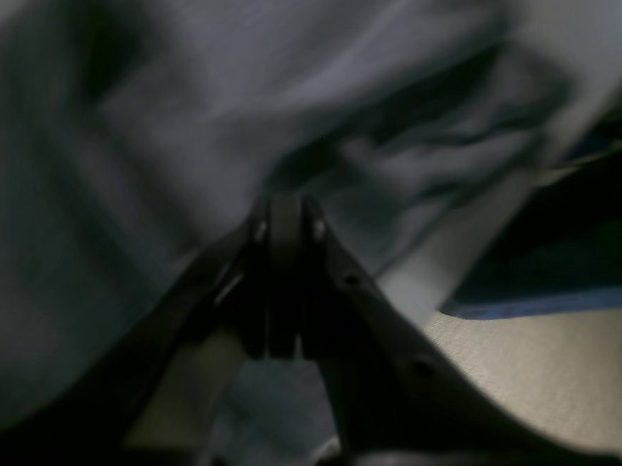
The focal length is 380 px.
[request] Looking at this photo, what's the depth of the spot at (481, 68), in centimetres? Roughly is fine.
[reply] 22 cm
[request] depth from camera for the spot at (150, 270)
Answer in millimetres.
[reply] 143 mm
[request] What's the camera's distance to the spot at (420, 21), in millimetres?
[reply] 192 mm
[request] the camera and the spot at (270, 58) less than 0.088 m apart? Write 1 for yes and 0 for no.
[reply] 0
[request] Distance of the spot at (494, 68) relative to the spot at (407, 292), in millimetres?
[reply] 141 mm
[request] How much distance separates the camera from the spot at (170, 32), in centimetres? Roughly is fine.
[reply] 15 cm
